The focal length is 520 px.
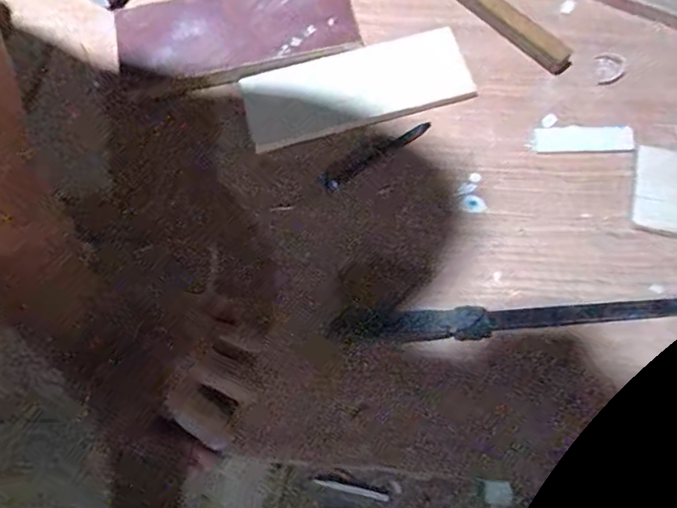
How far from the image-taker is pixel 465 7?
0.475 m

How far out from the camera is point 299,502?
101.9cm

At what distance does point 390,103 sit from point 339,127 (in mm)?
48

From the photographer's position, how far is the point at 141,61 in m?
0.467

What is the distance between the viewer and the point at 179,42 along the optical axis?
470 millimetres

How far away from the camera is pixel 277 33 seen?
0.457 metres

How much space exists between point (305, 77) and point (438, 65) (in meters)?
0.115

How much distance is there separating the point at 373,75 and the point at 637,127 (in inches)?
8.85

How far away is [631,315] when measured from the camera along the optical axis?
378 mm

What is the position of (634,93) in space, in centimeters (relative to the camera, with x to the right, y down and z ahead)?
(24.9, -13.5, 43.9)

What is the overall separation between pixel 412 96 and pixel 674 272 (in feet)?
0.805

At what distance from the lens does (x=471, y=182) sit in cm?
42.0

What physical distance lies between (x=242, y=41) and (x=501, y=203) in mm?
264

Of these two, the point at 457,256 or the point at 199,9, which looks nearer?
the point at 457,256

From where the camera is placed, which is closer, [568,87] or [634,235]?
[634,235]

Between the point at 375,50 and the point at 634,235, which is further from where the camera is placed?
the point at 375,50

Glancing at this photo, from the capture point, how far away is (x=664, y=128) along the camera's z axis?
42.8 cm

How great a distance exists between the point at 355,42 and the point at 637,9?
25.6 cm

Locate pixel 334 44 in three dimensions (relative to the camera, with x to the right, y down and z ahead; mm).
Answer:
(-4, -181, 452)

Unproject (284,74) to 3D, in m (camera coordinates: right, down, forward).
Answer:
(-0.047, -0.155, 0.450)

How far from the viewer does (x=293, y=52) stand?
44.9 cm
